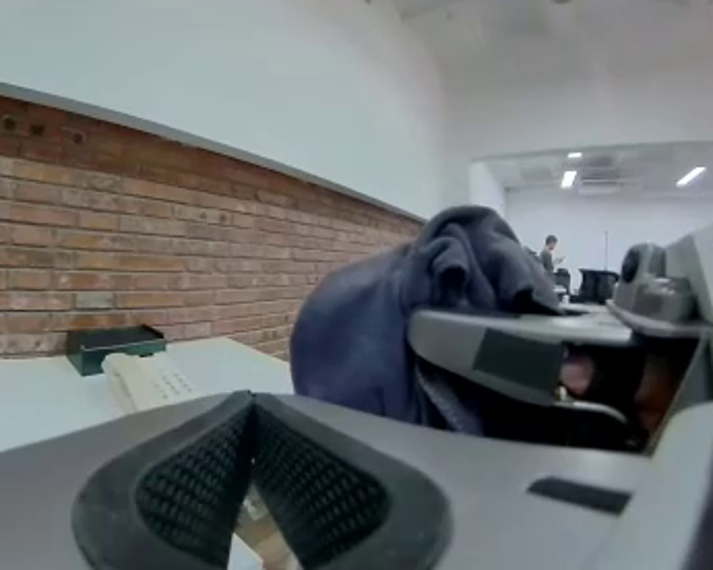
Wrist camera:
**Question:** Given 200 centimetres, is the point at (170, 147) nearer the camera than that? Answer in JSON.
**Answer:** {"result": true}

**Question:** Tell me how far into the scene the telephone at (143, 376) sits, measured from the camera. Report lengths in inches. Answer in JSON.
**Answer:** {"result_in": 20}

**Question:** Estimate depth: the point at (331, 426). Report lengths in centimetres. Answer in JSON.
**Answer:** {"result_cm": 9}

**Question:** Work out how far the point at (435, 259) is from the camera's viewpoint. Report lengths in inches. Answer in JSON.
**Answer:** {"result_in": 7}

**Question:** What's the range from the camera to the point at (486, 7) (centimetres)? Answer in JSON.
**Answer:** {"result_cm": 213}

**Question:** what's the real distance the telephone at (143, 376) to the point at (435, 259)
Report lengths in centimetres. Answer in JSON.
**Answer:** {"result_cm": 59}

